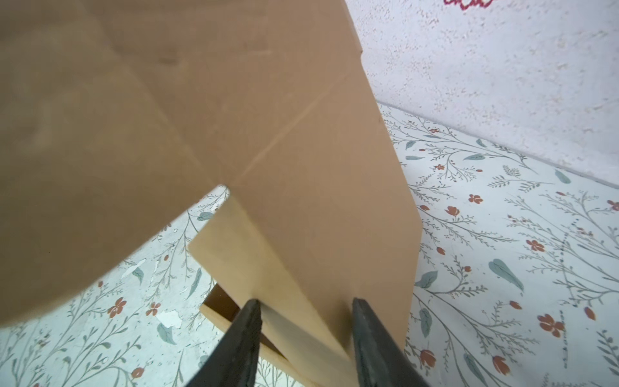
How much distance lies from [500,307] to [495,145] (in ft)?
0.89

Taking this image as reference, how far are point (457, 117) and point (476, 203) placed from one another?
234mm

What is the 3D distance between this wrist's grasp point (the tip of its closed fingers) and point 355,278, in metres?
0.03

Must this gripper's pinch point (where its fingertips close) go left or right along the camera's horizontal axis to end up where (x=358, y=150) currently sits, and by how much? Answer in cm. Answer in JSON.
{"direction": "right", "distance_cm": 3.0}

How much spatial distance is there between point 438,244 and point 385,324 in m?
0.16

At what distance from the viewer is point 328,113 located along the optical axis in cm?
10.3

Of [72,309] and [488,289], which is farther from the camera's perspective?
[72,309]

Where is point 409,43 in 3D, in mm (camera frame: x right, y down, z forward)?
(219, -289, 460)

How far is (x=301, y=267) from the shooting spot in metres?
0.08

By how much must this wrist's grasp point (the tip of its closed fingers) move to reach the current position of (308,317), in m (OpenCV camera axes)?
(0.000, -0.002, -0.008)

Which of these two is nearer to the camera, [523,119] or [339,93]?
[339,93]

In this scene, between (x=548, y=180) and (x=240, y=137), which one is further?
(x=548, y=180)

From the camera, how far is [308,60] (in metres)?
0.09

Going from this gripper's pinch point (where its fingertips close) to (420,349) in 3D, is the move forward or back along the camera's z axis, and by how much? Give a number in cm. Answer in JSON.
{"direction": "forward", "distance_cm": 8.9}

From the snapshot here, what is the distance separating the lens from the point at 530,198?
0.918 feet

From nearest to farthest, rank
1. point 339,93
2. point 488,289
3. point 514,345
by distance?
1. point 339,93
2. point 514,345
3. point 488,289

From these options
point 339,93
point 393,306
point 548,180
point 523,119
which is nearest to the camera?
point 339,93

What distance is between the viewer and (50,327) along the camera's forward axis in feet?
0.79

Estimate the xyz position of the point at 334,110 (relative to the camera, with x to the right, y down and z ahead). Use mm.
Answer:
(14, -37, 108)

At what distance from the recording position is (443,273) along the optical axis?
8.94 inches

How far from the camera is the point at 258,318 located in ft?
0.30

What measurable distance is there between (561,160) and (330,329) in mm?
472

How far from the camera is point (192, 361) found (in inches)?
7.87

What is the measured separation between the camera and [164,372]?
0.644 ft

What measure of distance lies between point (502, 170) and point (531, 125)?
0.11 metres

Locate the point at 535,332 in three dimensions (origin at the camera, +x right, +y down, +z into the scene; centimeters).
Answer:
(19.4, 11.4, 18.3)

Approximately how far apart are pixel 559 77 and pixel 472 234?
0.27 m
